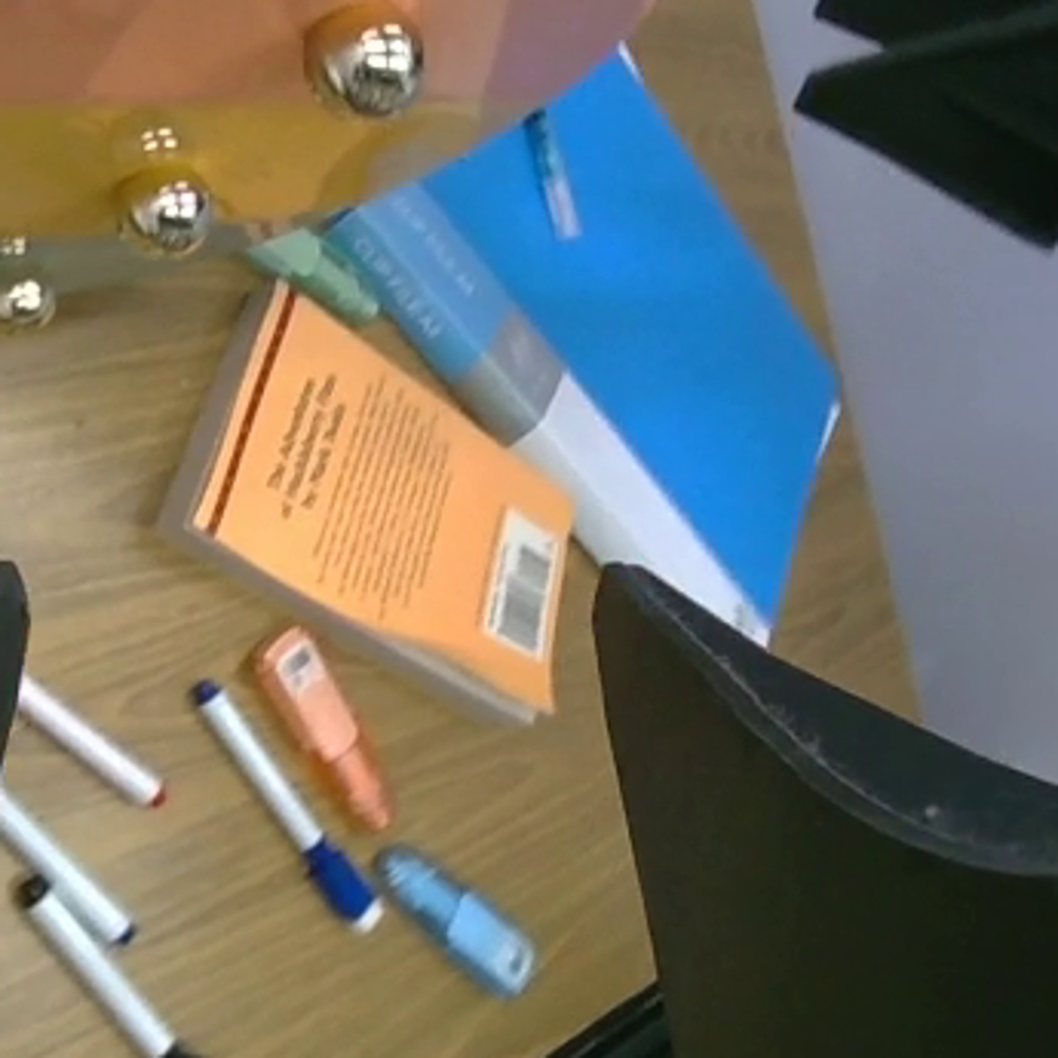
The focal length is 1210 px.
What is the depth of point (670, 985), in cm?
11.8
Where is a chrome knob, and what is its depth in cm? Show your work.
Position in the image: (366, 56)
Edge pixels: (308, 64), (424, 64)
Size in the image = 424 - 308 = 116 px
Physical size ≈ 2.2 cm
Depth = focal length · physical size / size in the image = 1210 · 2.2 / 116 = 22.9 cm
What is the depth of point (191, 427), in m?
0.436
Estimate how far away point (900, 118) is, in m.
0.337
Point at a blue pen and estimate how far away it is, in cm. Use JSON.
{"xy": [354, 900], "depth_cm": 43.1}
